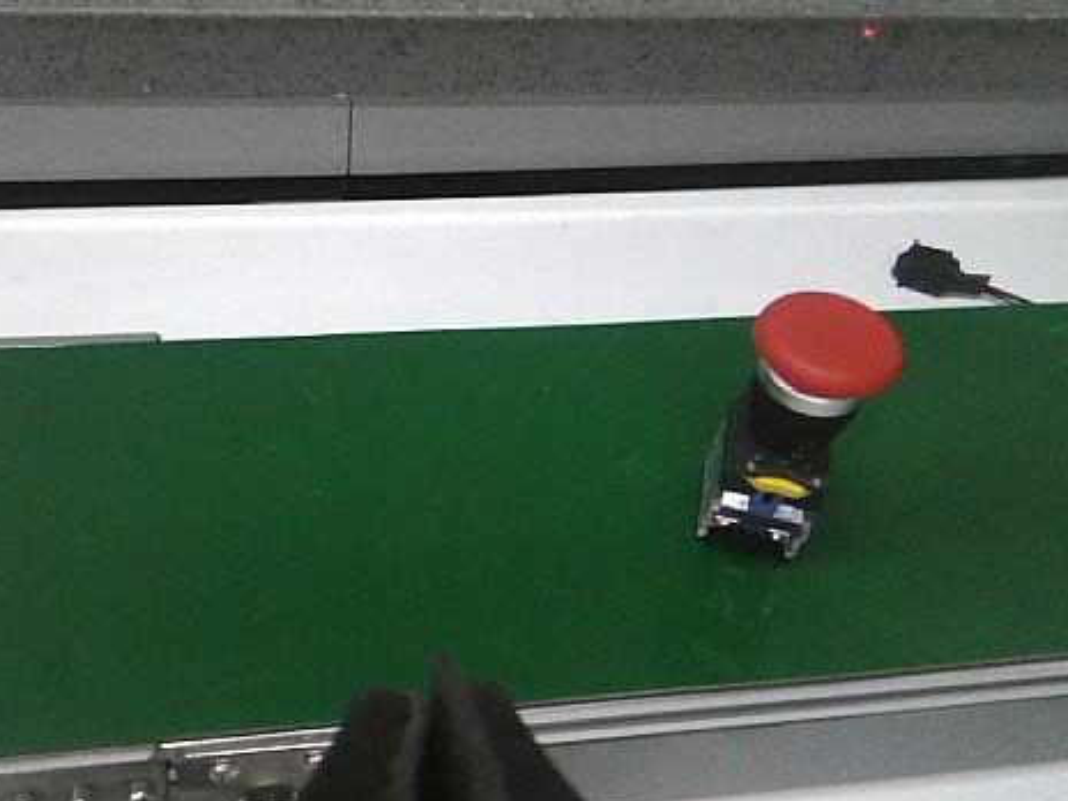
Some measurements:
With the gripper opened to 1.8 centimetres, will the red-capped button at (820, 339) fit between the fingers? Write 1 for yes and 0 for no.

0

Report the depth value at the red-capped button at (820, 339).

About 30.2 centimetres

